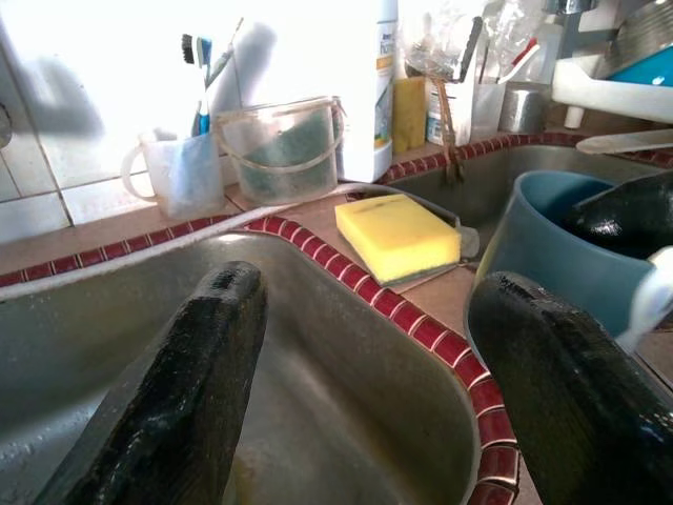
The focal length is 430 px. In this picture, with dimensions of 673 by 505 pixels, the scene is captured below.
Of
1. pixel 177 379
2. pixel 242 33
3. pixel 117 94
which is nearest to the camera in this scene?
pixel 177 379

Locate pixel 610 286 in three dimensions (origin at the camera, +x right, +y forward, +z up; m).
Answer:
(0.105, 0.164, -0.014)

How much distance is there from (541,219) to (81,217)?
413mm

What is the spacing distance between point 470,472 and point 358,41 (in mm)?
377

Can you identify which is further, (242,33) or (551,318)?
(242,33)

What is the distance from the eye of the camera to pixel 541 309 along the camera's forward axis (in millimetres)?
78

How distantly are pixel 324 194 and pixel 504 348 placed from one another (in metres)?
0.35

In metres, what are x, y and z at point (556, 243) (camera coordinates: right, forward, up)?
(0.089, 0.173, 0.003)

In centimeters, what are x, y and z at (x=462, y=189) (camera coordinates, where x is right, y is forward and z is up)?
(17.4, 60.5, 8.7)

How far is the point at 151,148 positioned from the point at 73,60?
9.8 cm

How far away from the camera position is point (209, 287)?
0.08m

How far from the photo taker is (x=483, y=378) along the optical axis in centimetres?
23.6

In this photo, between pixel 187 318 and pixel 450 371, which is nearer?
pixel 187 318

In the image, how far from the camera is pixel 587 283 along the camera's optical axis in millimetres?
168

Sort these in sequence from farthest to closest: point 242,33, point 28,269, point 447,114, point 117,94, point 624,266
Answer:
point 447,114
point 242,33
point 117,94
point 28,269
point 624,266

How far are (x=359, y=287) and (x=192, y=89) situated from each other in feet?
0.72

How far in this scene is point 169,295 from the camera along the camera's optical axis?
39.7 centimetres

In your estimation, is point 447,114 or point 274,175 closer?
point 274,175

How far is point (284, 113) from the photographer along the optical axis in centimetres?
37.0

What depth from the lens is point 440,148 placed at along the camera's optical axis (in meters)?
0.59

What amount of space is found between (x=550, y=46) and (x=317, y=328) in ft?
1.85

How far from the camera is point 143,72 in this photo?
396 mm

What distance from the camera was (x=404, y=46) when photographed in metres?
0.50
